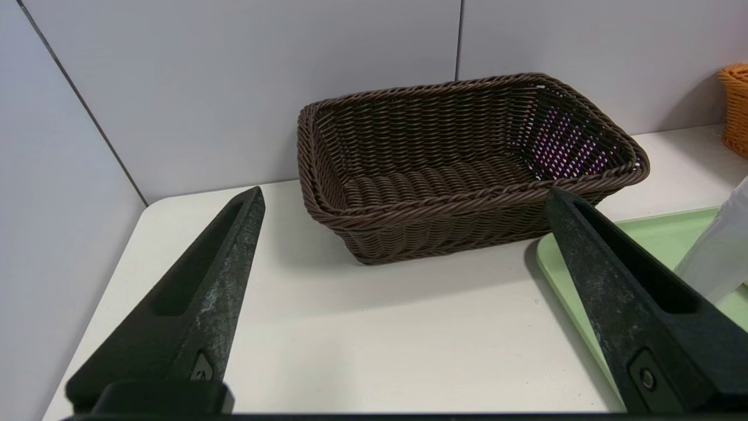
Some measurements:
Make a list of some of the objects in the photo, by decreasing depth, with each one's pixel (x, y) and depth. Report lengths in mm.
- dark brown wicker basket: [397, 174], 469 mm
- green tray: [668, 237], 367 mm

